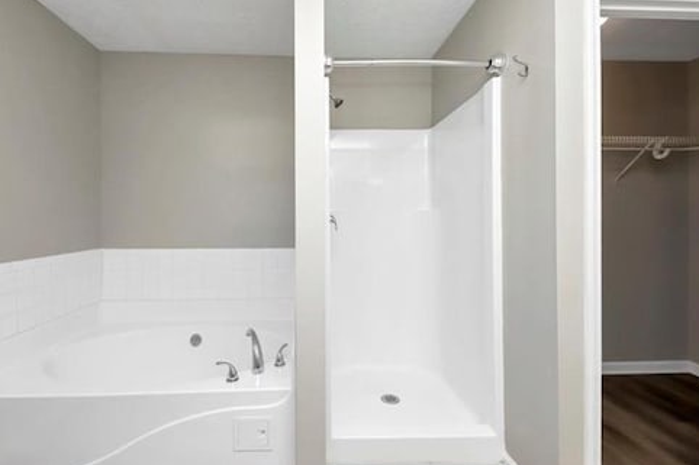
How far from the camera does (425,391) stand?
9.03ft

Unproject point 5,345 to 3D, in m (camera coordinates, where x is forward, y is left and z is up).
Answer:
(2.03, 1.69, -0.55)

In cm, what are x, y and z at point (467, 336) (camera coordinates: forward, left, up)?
(252, -67, -59)

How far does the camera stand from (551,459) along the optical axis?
66.6 inches

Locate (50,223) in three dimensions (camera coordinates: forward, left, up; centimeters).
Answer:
(239, 174, 5)

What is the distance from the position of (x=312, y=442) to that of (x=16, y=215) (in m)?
1.85

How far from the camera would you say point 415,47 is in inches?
116

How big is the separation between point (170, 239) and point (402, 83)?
2.06 m

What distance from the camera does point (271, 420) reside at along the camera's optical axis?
6.12 feet

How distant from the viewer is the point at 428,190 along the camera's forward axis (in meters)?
3.14

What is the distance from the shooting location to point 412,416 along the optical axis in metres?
2.36

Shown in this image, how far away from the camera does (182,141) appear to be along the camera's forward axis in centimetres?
301

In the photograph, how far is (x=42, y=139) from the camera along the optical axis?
2.28 m

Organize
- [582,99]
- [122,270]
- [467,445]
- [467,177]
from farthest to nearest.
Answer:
1. [122,270]
2. [467,177]
3. [467,445]
4. [582,99]

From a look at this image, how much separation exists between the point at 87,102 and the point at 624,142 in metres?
3.73

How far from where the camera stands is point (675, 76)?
3.30 m

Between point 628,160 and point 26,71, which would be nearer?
point 26,71

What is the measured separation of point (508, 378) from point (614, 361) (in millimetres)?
1781

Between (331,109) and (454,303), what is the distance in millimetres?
1618

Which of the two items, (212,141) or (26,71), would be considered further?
(212,141)

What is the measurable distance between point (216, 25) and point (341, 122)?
1083mm

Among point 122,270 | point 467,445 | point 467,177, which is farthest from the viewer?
point 122,270
